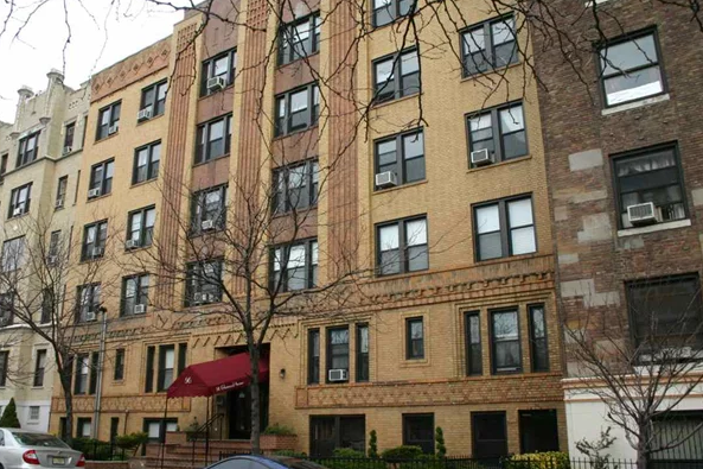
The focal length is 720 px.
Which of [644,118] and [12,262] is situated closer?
[644,118]

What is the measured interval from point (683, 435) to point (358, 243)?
453 inches

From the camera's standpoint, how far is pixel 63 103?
39.6 m

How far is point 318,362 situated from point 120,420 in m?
10.5

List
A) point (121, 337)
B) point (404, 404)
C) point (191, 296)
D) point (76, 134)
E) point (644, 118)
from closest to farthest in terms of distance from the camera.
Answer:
point (644, 118), point (404, 404), point (191, 296), point (121, 337), point (76, 134)

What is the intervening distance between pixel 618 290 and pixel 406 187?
8.92m

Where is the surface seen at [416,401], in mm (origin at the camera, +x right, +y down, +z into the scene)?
(1915, 4918, 21191)

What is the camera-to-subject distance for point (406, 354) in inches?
865

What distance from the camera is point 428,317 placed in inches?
856

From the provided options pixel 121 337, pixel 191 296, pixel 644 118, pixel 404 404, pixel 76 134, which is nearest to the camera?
pixel 644 118

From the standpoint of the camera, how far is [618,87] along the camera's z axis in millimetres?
17563

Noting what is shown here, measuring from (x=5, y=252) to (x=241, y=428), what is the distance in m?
17.3

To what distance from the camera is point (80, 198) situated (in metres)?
35.0

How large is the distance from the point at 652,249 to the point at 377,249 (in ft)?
31.8

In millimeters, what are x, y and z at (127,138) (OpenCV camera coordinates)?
(-10676, -4576, 33806)

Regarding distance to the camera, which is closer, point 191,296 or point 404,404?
point 404,404

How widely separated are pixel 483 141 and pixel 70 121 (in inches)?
1007

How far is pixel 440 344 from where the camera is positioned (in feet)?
69.9

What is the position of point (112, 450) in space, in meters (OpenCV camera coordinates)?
(-8.76, 7.89, 26.05)

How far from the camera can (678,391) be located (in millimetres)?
14780

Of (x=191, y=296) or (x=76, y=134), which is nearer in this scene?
(x=191, y=296)

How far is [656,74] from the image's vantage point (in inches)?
676

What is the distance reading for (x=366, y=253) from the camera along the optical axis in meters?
23.7
